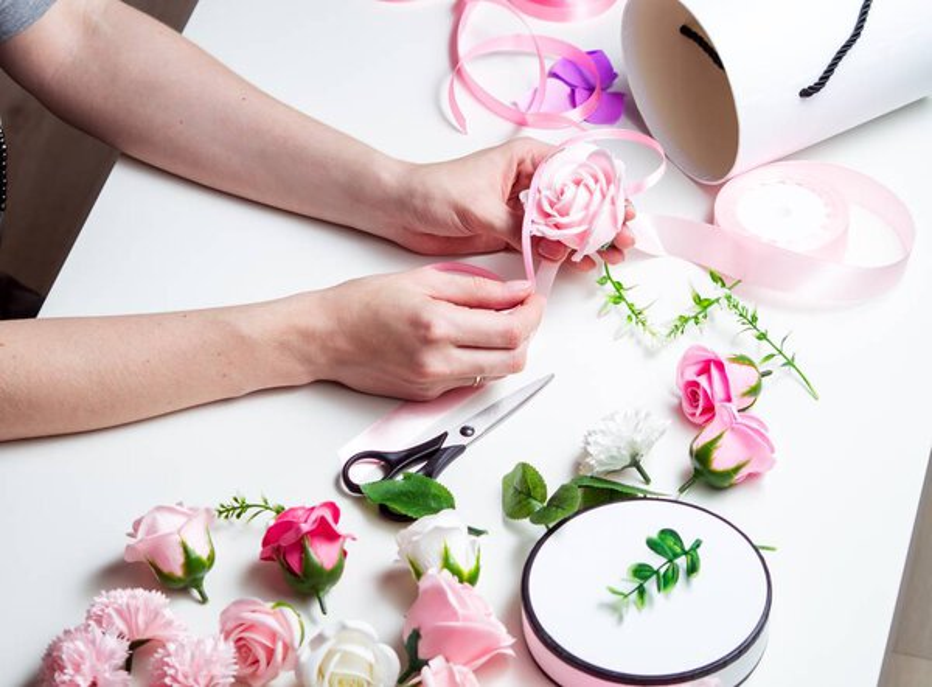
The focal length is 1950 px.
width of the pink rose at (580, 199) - 0.070 m
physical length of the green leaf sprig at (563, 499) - 0.088 m
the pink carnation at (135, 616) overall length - 0.050 m
